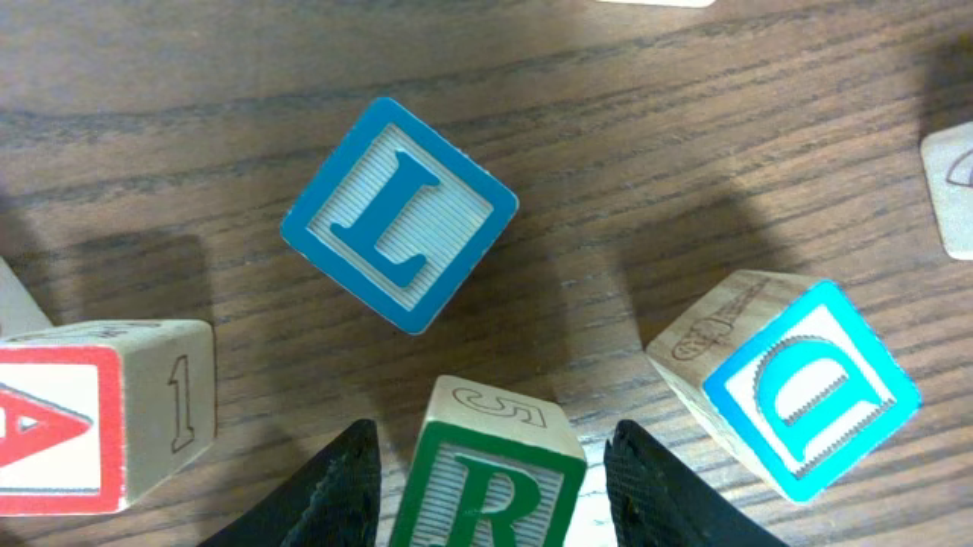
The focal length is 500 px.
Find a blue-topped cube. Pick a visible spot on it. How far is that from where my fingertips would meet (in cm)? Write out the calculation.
Where the fingertips would meet: at (484, 448), depth ≈ 9.5 cm
Blue-topped cube: at (400, 215), depth ≈ 8.3 cm
Forward = object depth - fingertip depth = 8.3 - 9.5 = -1.2 cm
Right of the fingertips ≈ -1.4 cm
Down from the fingertips ≈ -4.4 cm
Straight-line distance = √(forward² + right² + down²) = √((-1.2)² + (-1.4)² + (-4.4)²) = 4.8 cm
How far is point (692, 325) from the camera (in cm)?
10.7
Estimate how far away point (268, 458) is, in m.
0.115
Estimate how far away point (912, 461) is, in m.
0.119
